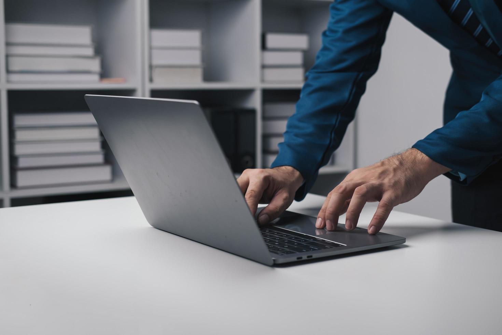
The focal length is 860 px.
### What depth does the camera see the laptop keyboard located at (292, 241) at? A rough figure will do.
Depth: 105 cm.

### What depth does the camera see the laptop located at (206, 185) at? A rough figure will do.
Depth: 101 cm.

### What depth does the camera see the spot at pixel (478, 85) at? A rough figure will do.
Depth: 139 cm.

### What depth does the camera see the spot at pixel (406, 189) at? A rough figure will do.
Depth: 114 cm.

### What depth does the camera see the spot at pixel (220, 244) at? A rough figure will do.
Depth: 105 cm.

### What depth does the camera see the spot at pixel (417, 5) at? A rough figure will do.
Depth: 134 cm.

